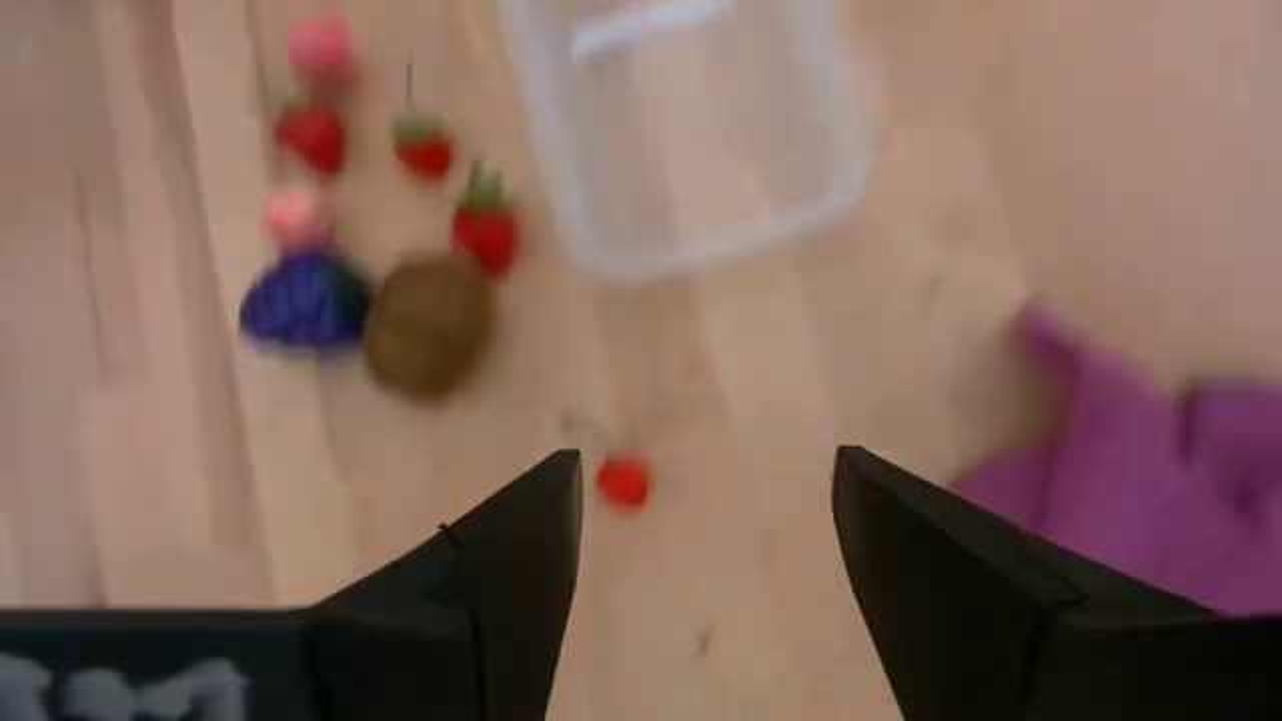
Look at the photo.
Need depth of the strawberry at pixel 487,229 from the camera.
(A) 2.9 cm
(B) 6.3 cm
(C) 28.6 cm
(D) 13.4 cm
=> C
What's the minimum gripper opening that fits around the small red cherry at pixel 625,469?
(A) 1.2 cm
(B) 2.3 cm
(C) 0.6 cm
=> B
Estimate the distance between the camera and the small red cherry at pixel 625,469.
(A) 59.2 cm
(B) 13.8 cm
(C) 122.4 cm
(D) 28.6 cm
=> D
